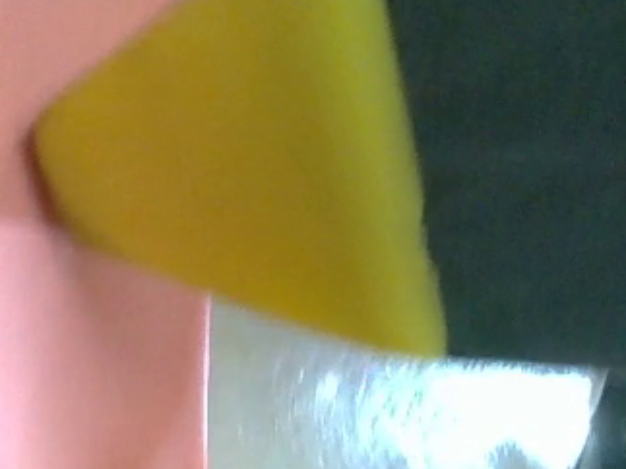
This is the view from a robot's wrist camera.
**Question:** Guess how far the spot at (347, 349) is from the lens. (in mm) Just the number.
**Answer:** 132

**Question:** Guess how far the spot at (138, 450) is from the lens. (in mm) Just the number.
**Answer:** 89

**Question:** Guess how far the spot at (351, 406) is from the lens. (in mm) Just the number.
**Answer:** 134

**Question:** Guess how far the spot at (208, 421) is from the lens. (in mm) Just the number.
**Answer:** 101

**Question:** Guess how far the spot at (146, 157) is from the lens. (in mm) Just the number.
**Answer:** 65

**Question:** Guess how far the spot at (86, 185) is from the lens. (in mm) Just the number.
**Answer:** 71

